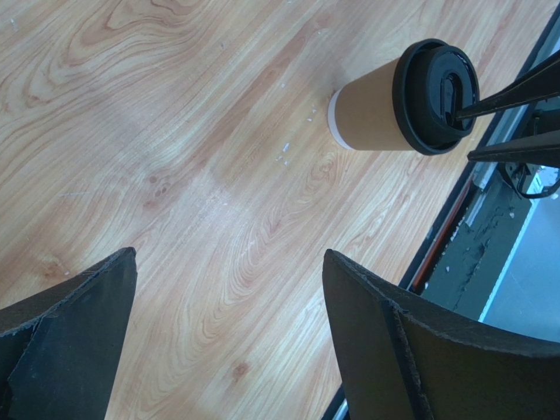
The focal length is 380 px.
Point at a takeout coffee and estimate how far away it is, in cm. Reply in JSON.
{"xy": [378, 100], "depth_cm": 29.7}
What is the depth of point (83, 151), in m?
0.257
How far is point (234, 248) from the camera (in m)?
0.318
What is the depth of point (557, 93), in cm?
20.9
